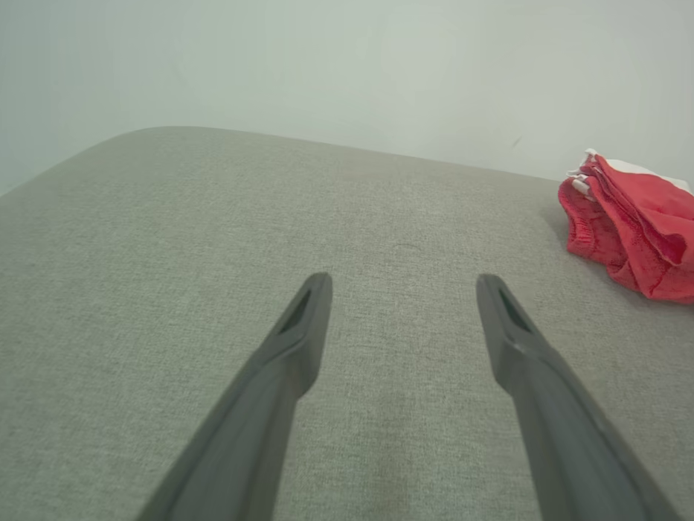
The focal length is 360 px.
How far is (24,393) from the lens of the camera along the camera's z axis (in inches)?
7.32

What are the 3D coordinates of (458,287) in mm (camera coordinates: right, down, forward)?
(80, 20, 251)

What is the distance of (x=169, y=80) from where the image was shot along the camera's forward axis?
2.092ft

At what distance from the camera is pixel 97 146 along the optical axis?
43.2 centimetres

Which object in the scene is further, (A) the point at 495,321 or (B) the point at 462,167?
(B) the point at 462,167

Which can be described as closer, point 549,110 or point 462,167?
point 462,167

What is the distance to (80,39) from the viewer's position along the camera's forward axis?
0.613 m

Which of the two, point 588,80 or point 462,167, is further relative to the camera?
point 588,80

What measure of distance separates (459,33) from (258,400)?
25.54 inches

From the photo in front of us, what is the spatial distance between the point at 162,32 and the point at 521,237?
63.3 centimetres

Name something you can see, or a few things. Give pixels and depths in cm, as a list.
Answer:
- garment [659,243]: 22.6 cm

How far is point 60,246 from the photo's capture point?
0.269 meters

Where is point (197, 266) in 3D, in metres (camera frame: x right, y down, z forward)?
(-0.102, 0.005, 0.258)

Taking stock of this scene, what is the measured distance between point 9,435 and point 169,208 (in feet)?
0.619

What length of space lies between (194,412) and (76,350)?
0.080 m

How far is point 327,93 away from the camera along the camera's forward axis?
62.6cm

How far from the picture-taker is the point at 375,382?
19.7cm

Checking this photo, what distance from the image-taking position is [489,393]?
7.57 inches
